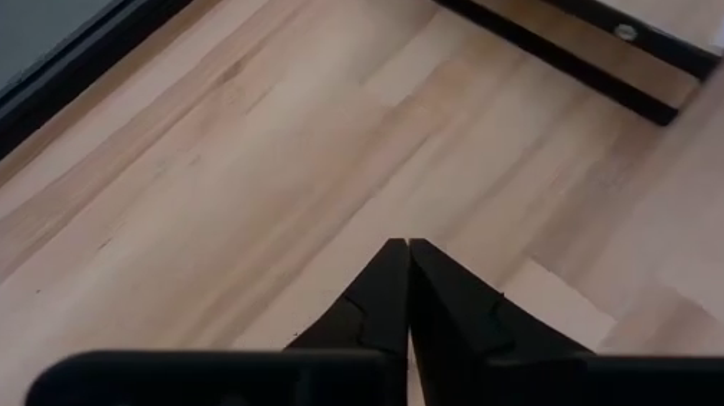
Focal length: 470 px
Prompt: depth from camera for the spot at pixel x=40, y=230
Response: 24.8cm

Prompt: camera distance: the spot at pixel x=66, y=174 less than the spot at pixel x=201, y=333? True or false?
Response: false

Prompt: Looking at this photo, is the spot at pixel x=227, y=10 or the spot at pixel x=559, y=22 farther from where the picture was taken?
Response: the spot at pixel x=227, y=10

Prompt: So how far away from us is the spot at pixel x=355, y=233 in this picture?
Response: 21.9cm

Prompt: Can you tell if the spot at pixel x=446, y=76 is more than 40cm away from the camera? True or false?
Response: false

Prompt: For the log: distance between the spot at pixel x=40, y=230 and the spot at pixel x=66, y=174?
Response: 3.3cm

